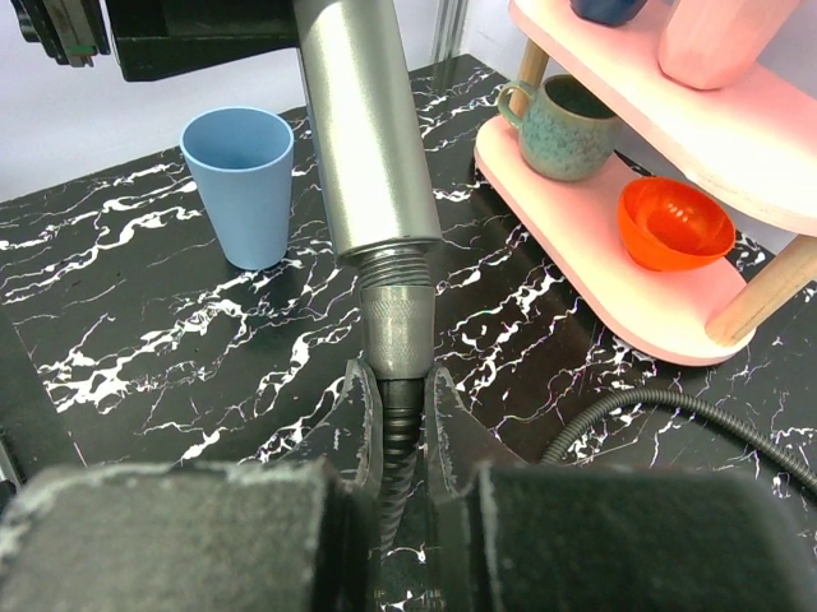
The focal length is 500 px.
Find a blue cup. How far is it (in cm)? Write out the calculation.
Position in the image: (236, 149)
Edges: (236, 107), (236, 267)
Span in the image = 267 - 107 = 160 px
Physical span ≈ 14.1 cm
Depth = focal length * physical span / span in the image = 500 * 14.1 / 160 = 44.1 cm
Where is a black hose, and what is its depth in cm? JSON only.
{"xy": [684, 402], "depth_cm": 43.8}
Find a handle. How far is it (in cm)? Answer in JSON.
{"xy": [526, 88], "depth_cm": 56.5}
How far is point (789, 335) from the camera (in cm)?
52.1
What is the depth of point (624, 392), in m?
0.436
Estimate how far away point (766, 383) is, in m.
0.479
